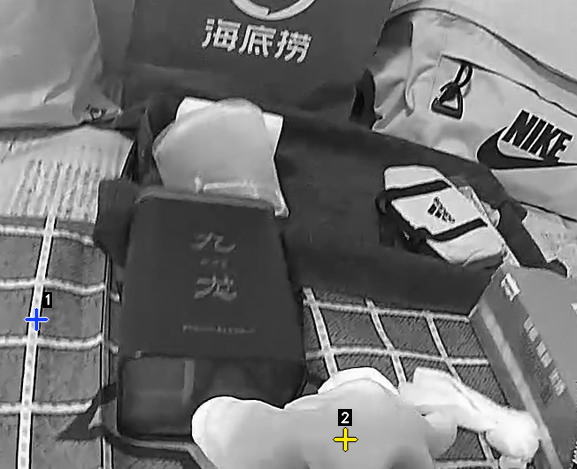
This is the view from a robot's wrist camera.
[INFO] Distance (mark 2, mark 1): 209 mm
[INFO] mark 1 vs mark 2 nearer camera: mark 2
